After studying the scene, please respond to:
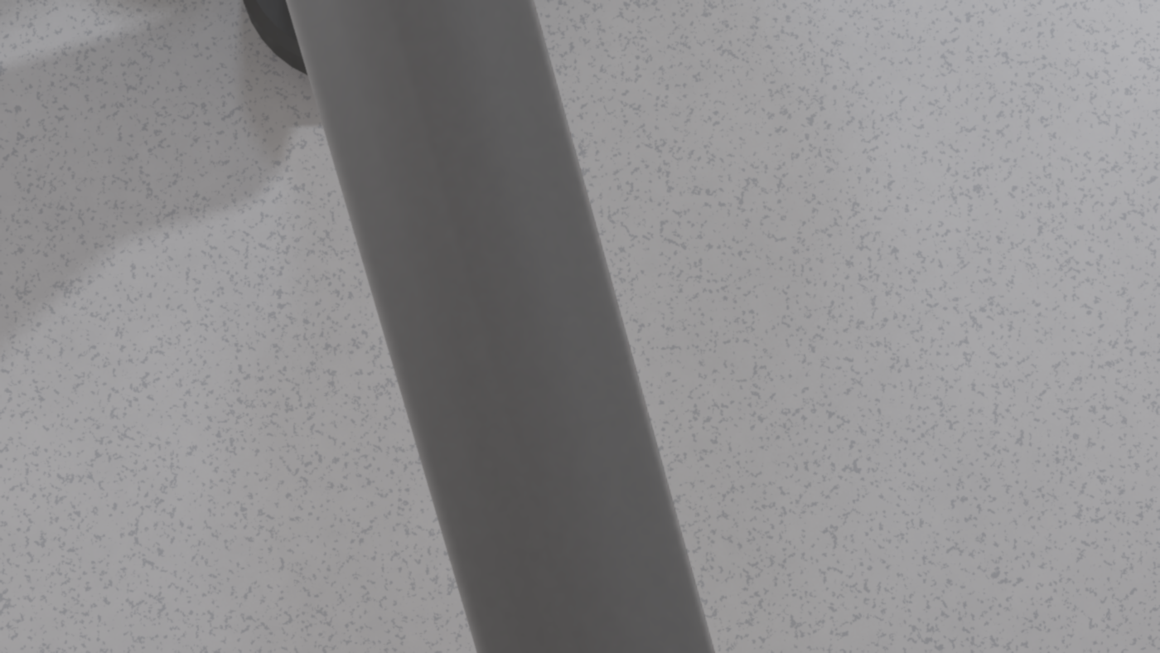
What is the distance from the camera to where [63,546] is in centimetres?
130.9

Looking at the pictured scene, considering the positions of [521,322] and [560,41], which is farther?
[560,41]

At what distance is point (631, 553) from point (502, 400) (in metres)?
0.045

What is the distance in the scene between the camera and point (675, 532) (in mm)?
793

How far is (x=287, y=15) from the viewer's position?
1305 mm

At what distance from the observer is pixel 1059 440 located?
1.316 meters

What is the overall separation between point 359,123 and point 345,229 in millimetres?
569

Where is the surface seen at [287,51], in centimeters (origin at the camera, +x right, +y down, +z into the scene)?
(-10.5, -9.9, 130.9)

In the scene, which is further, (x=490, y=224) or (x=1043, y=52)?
(x=1043, y=52)

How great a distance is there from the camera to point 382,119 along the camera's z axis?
0.756m

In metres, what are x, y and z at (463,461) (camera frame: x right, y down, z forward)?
(-0.025, 0.029, 0.774)

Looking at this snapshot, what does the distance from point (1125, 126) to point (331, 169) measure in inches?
11.48

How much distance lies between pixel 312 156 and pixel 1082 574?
318mm

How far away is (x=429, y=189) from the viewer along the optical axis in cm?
75.8

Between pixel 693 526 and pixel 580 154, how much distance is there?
0.143 m

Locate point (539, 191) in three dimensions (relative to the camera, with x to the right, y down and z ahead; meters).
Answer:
(-0.008, -0.028, 0.763)

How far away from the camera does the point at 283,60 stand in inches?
52.51

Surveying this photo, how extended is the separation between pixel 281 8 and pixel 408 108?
560 millimetres

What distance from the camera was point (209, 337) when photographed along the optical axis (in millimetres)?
1322

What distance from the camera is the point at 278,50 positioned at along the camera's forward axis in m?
1.321

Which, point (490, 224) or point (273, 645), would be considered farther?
point (273, 645)
